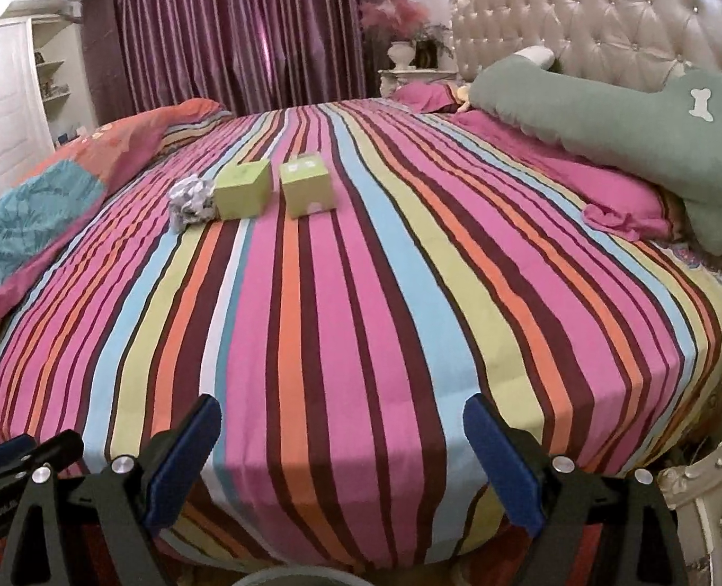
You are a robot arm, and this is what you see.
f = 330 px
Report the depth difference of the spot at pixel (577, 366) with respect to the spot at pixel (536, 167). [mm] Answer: -313 mm.
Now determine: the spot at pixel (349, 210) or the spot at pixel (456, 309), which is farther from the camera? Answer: The spot at pixel (349, 210).
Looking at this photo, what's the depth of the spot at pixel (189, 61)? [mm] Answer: 1936 mm.
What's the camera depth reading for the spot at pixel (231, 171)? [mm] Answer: 400 mm.
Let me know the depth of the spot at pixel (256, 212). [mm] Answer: 386 mm.
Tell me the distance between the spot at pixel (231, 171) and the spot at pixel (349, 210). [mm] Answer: 179 mm.
